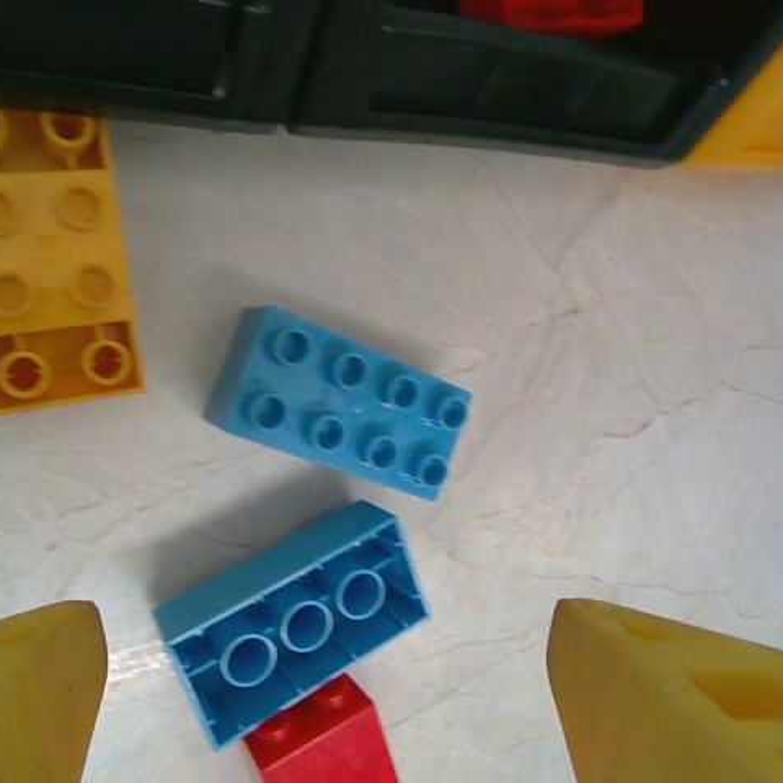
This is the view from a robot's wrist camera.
Query: If the yellow lego at (30, 180) is pushed straight away from the long blue lego at (305, 392), which way does the yellow lego at (30, 180) slide in the image, right or left?
(A) left
(B) right
Result: A
Query: In the unaltered camera image, is the yellow lego at (30, 180) to the right or left of the gripper?
(A) left
(B) right
Result: A
